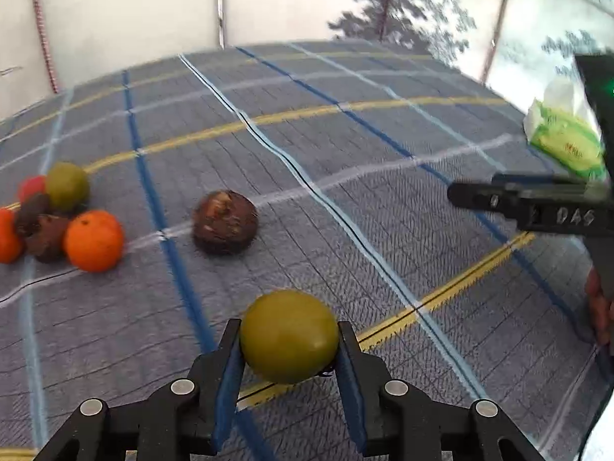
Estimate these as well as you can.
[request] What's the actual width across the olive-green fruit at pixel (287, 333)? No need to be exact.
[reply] 3 centimeters
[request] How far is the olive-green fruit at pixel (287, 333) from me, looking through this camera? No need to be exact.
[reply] 10 centimeters
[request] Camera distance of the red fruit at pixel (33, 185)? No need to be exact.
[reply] 17 centimeters
